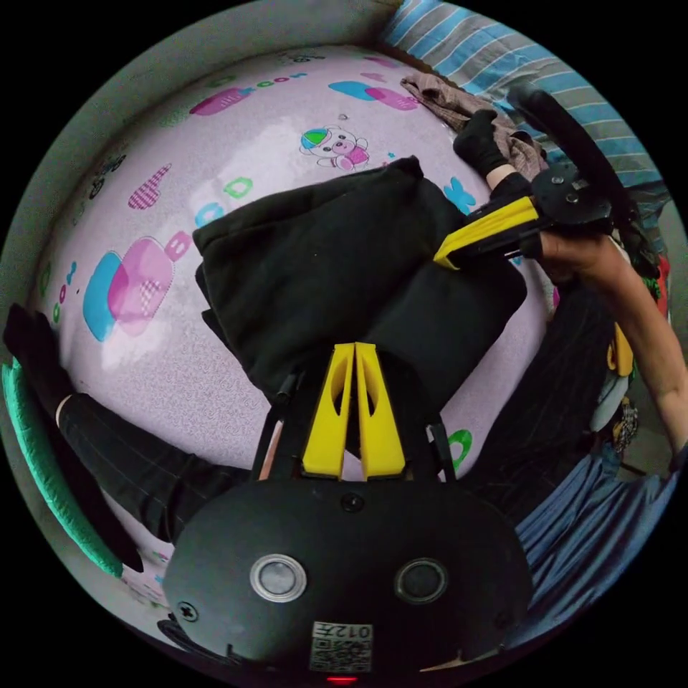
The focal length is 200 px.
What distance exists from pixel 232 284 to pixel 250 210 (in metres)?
0.077

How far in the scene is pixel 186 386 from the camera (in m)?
0.221

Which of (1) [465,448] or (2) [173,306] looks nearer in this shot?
(2) [173,306]

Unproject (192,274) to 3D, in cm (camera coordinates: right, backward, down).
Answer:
(-20.8, -21.3, -10.1)

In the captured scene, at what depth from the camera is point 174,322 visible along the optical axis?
0.211 meters

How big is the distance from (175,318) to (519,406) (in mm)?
589

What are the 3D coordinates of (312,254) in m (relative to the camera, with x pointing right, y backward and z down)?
(-0.030, -0.167, -0.085)

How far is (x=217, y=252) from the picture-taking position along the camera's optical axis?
146 mm

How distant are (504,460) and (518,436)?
0.158ft

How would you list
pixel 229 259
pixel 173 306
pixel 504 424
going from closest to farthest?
1. pixel 229 259
2. pixel 173 306
3. pixel 504 424

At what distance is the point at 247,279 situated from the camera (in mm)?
161

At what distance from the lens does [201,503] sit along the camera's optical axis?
0.480 feet

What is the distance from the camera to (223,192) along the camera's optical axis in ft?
0.687

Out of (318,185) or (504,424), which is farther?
(504,424)

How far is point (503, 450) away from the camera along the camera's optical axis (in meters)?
0.270

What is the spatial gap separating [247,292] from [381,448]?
6.40 inches

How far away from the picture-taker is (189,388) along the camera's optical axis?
0.223 meters

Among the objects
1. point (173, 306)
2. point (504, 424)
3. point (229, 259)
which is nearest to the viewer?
point (229, 259)

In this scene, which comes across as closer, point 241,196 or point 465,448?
point 241,196

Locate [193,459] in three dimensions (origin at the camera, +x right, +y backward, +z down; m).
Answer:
(-0.199, -0.194, 0.143)

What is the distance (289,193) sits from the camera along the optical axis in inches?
6.55

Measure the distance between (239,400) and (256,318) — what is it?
13.5 cm

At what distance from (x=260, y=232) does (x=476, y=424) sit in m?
0.459
